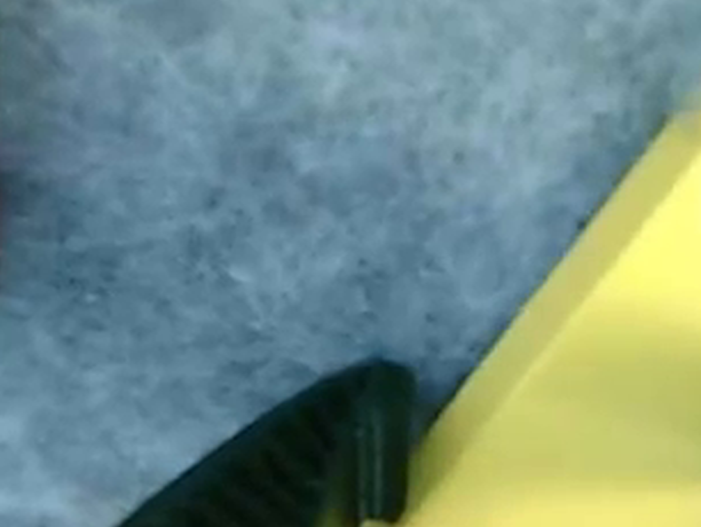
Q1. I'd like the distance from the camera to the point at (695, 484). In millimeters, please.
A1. 110

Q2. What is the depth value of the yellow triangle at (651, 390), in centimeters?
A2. 10.3

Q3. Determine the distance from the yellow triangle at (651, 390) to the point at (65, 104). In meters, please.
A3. 0.062

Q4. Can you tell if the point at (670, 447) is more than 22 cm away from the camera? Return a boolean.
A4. false

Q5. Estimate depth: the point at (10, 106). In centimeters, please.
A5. 9.6

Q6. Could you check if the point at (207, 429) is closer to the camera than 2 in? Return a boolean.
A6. false

